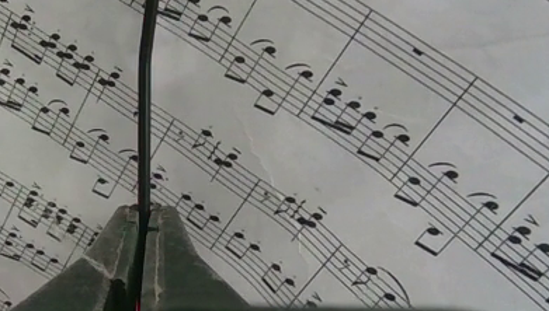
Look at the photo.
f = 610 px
Question: What is the distance between the camera and the spot at (479, 146)?
Answer: about 0.142 meters

Question: How far away does the spot at (431, 222) sit from the point where this was shot?
Answer: about 0.147 meters

Question: Where along the depth axis is the spot at (521, 299), counting from the camera?
Answer: about 0.149 meters

Question: Is the spot at (361, 252) in excess of 0.06 meters from the lens?
Answer: yes

Question: Where along the depth axis is the spot at (458, 293), counting from the camera?
Answer: about 0.150 meters

Question: Please report the distance between the lens and the spot at (384, 56).
Answer: about 0.139 meters

Question: Is the spot at (520, 248) more distant from the camera than 0.2 meters?
Answer: no

